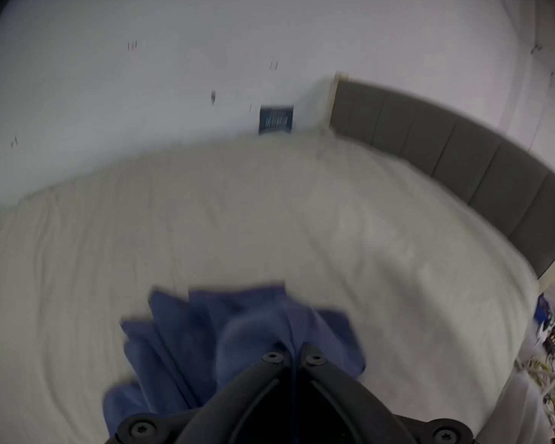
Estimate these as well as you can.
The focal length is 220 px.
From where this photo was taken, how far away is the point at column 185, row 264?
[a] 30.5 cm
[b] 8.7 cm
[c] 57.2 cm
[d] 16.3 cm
a
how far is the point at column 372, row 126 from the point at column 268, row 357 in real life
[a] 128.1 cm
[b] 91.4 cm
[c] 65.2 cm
b
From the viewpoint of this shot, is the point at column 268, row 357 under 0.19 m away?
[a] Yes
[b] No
a
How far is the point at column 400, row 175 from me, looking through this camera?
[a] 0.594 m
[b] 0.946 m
a
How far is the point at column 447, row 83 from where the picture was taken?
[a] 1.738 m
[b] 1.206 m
b
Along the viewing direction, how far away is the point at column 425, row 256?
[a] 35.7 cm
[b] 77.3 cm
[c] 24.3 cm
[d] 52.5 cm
a
